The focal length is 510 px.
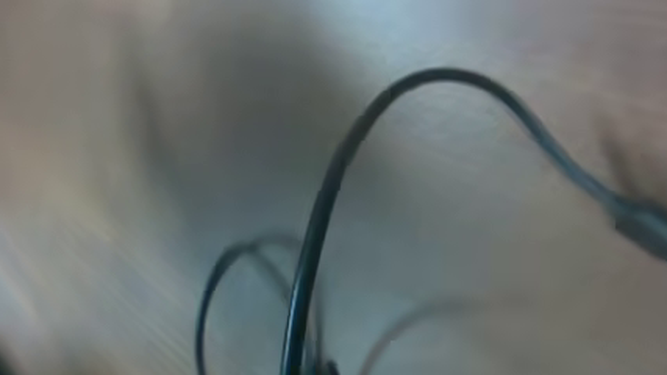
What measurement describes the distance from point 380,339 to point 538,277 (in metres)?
0.066

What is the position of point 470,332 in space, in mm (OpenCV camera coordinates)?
(48, 51, 180)

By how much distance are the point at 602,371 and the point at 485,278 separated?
0.043 metres

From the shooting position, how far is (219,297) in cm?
25.8

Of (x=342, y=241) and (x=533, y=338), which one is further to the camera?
(x=342, y=241)

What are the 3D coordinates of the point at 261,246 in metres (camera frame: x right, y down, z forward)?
(-0.035, 0.028, 0.238)

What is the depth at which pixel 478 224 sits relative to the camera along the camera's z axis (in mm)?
178

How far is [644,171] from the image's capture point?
150 mm

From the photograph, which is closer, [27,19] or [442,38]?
[442,38]

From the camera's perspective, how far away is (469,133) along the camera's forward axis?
0.178m

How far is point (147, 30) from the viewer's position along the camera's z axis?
0.281m

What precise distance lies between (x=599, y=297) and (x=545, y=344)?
2.3cm

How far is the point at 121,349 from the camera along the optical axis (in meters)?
0.319

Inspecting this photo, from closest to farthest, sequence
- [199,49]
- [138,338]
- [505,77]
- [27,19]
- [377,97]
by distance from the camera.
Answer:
[505,77]
[377,97]
[199,49]
[138,338]
[27,19]

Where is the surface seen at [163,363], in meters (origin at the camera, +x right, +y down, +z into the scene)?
(-0.103, 0.106, 0.291)

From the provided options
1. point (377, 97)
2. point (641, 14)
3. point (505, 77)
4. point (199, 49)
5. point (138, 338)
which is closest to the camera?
point (641, 14)

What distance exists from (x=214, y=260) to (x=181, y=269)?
0.030m

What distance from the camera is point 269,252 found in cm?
23.5

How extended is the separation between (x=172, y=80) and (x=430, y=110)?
151 mm

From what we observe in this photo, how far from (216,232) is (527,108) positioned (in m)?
0.158

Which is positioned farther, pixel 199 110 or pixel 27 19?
pixel 27 19

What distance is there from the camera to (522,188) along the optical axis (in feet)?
0.553

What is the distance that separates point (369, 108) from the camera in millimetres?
200
